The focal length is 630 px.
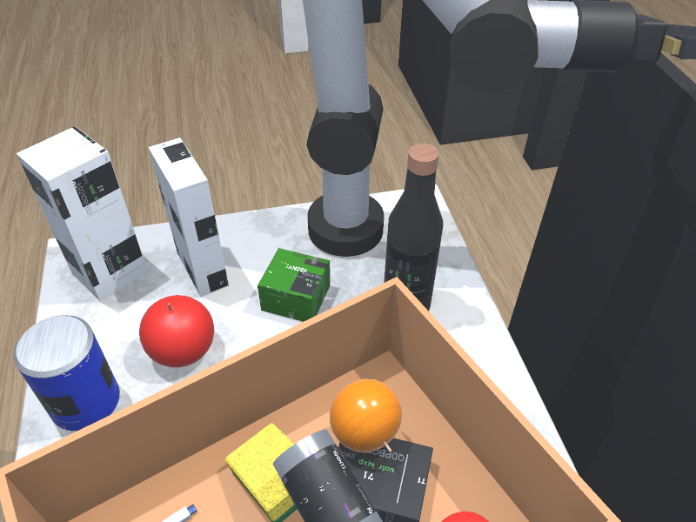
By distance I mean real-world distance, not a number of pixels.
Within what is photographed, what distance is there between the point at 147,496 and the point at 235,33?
9.354 ft

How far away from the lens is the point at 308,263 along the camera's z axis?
30.35 inches

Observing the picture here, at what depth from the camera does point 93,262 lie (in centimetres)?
74.9

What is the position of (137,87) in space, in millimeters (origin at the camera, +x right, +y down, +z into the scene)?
(-921, -758, 2767)

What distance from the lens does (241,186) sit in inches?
91.02

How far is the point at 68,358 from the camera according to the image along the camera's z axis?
0.600 metres

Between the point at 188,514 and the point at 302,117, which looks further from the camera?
the point at 302,117

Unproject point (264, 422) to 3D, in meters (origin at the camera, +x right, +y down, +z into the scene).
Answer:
(-0.089, 0.172, 0.674)

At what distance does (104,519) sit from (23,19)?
329.1 centimetres

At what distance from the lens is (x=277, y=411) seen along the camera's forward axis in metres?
0.683

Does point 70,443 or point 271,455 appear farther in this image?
point 271,455

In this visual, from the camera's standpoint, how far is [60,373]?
23.34 inches

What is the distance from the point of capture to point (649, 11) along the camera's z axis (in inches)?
129.56

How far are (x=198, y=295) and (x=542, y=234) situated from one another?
0.600 meters

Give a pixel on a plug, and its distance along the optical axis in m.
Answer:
(182, 514), 0.598 m

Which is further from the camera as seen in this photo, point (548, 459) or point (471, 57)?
point (471, 57)

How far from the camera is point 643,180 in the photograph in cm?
79.1

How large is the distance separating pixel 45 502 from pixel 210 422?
0.157 m

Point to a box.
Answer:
(85,210)
